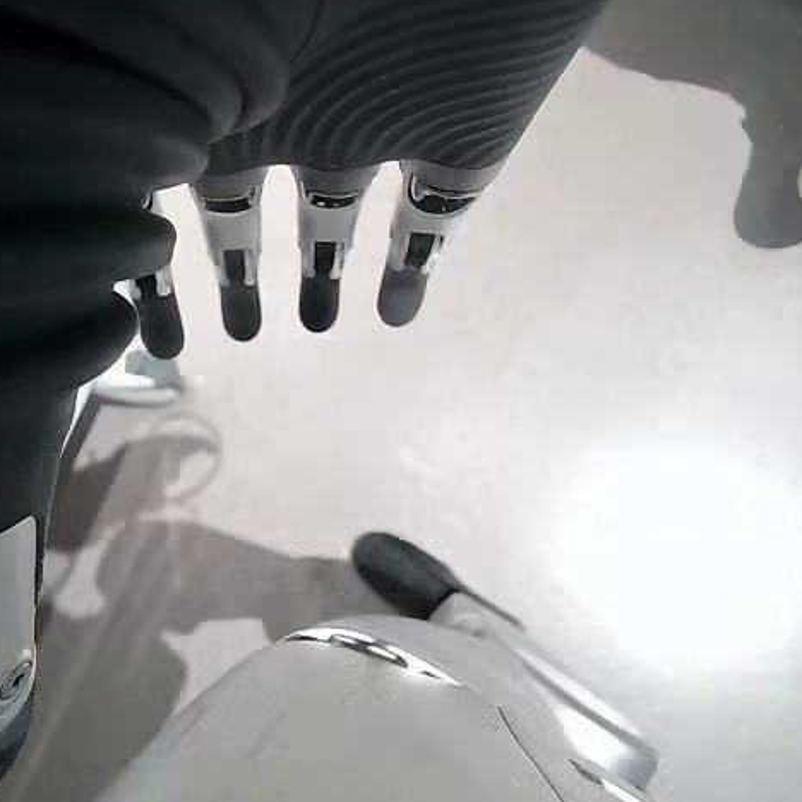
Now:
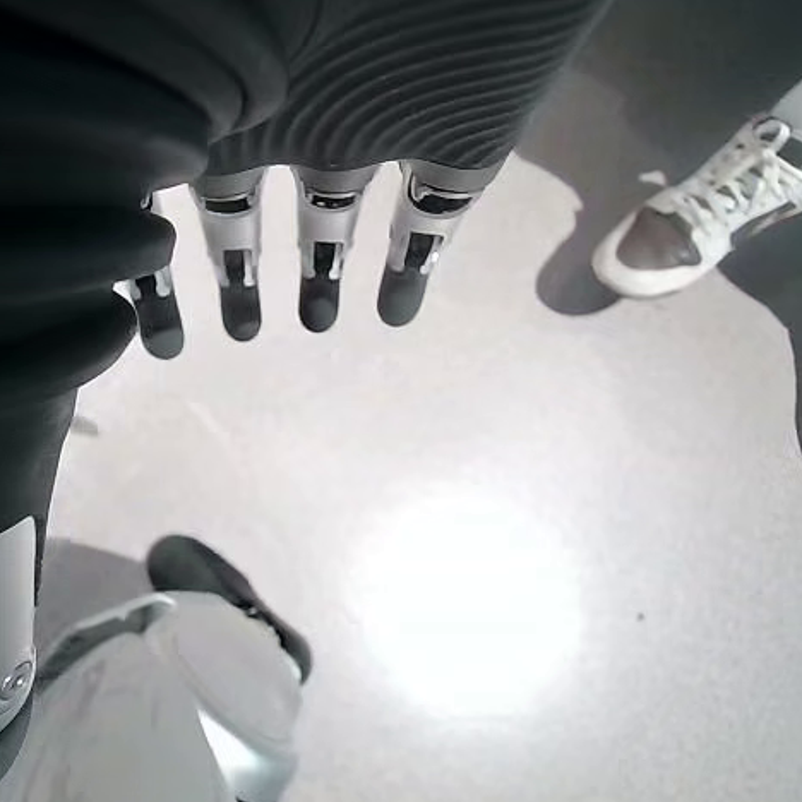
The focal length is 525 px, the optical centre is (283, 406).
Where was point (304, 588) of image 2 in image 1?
[508, 570]
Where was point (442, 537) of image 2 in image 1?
[652, 506]
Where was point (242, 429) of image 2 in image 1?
[418, 418]
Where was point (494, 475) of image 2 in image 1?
[703, 435]
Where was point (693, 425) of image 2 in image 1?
out of view
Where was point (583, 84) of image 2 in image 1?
out of view
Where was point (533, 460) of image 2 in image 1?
[747, 413]
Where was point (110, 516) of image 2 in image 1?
[304, 516]
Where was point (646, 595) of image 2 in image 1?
out of view
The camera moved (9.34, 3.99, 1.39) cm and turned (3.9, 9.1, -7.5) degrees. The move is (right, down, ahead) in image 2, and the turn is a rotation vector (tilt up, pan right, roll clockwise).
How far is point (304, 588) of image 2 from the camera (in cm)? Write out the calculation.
Match in image 1: (508, 570)
Lens distortion: small
Without the rotation = (508, 570) rotated by (-3.9, -9.1, 7.5) degrees = (395, 623)
Disparity in x = 395 - 304 = 91 px
Pixels from centre = 395 - 283 = 112 px
Depth = (focal length · move right - pixels from centre · move ahead) / disparity = (525 · 9.34 - 112 · 1.39) / 91 = (4903.5 - 155.68) / 91 = 4747.82 / 91 = 52.2 cm
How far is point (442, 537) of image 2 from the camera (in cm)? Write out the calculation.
Match in image 1: (652, 506)
Lens distortion: small
Without the rotation = (652, 506) rotated by (-3.9, -9.1, 7.5) degrees = (528, 572)
Disparity in x = 528 - 442 = 86 px
Pixels from centre = 528 - 283 = 245 px
Depth = (focal length · move right - pixels from centre · move ahead) / disparity = (525 · 9.34 - 245 · 1.39) / 86 = (4903.5 - 340.55) / 86 = 4562.95 / 86 = 53.1 cm
